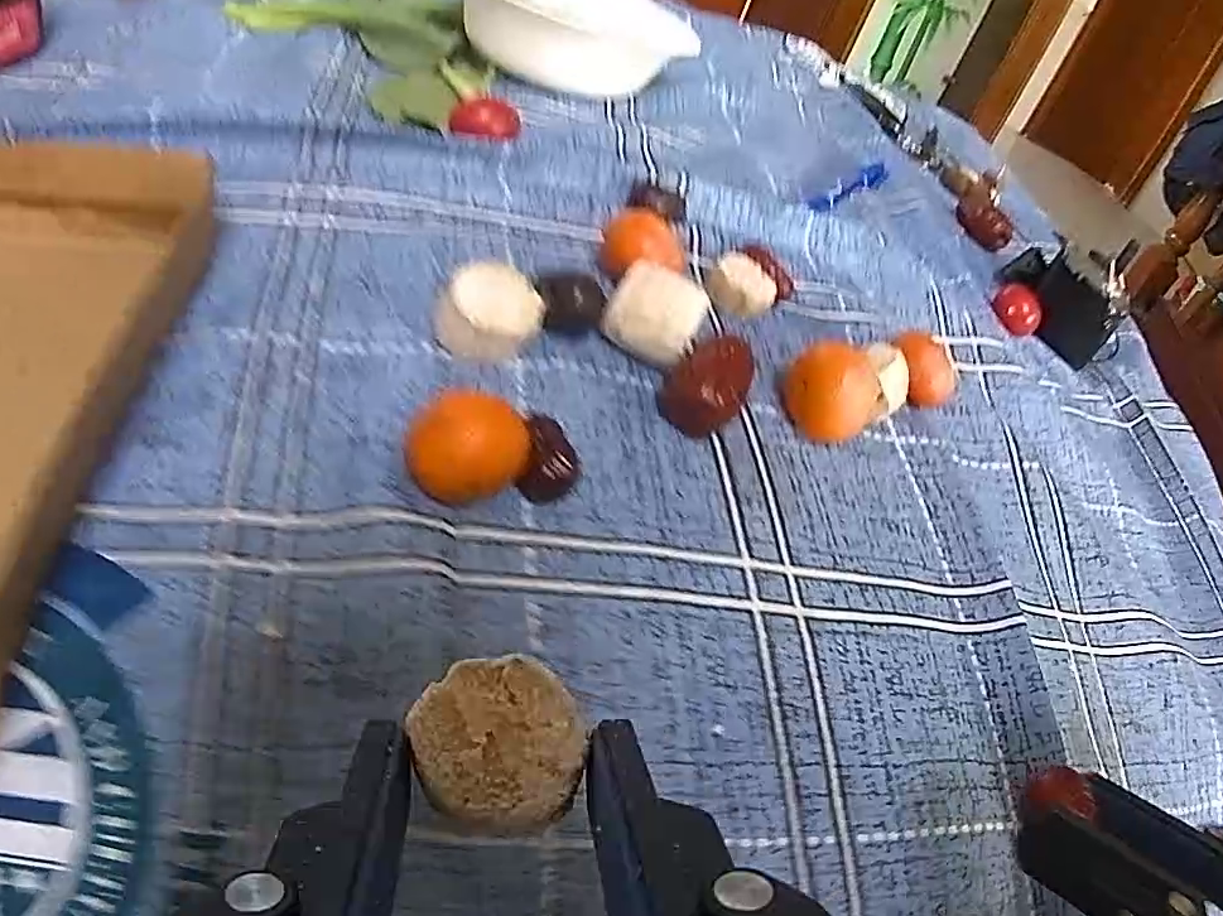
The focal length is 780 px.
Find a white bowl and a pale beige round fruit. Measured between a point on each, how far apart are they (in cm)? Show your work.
White bowl: pixel (562, 28), depth ≈ 33.4 cm
Pale beige round fruit: pixel (499, 734), depth ≈ 11.2 cm
Difference in the image plane ≈ 29.2 cm
Depth difference = 33.4 - 11.2 = 22.2 cm
Distance = sqrt(difference in the image plane^2 + depth difference^2) = sqrt(29.2^2 + 22.2^2) = 36.7 cm
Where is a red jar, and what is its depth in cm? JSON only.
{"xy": [0, 28], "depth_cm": 30.6}
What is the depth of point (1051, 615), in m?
0.251
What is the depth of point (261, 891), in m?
0.076
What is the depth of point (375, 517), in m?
0.213
